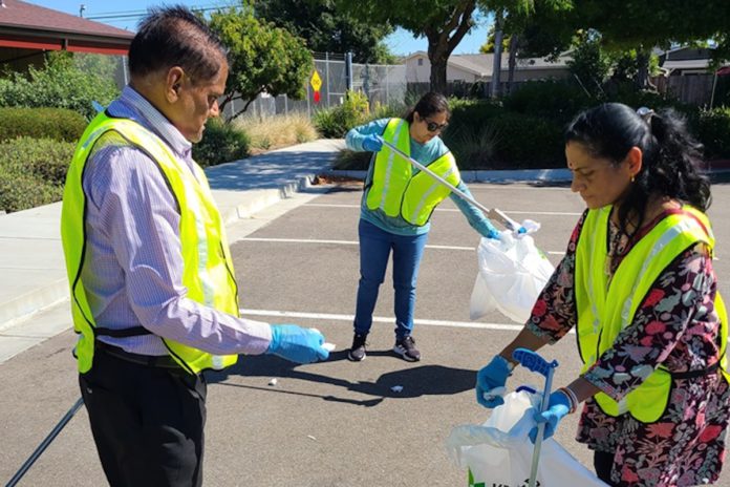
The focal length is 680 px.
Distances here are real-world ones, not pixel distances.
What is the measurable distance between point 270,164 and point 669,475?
47.2 ft

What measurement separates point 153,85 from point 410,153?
2929mm

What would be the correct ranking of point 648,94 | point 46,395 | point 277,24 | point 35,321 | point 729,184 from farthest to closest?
point 277,24, point 648,94, point 729,184, point 35,321, point 46,395

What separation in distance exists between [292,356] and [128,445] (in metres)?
0.53

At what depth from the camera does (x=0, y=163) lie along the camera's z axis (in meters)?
11.1

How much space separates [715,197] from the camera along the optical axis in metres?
12.4

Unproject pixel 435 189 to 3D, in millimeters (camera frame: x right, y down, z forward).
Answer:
(486, -371, 4637)

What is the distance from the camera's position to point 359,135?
4898mm

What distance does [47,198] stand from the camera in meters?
10.2

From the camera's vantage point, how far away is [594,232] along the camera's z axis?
2.12 m

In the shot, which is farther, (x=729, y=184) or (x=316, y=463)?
(x=729, y=184)

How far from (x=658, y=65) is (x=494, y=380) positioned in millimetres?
42584

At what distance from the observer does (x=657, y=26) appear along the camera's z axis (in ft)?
52.4

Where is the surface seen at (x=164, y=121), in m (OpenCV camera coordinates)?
(-0.55, -0.34, 1.86)

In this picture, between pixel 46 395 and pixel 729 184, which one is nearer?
pixel 46 395

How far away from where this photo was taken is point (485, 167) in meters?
15.8

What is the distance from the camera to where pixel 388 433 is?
3908 mm

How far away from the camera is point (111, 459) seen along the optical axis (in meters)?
2.12

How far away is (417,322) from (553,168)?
11174 millimetres

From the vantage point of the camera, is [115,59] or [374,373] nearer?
[374,373]

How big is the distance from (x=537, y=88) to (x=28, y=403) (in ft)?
52.3

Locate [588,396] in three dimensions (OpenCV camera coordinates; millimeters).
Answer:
(640, 436, 1931)

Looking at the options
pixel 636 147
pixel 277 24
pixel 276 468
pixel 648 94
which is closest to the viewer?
pixel 636 147
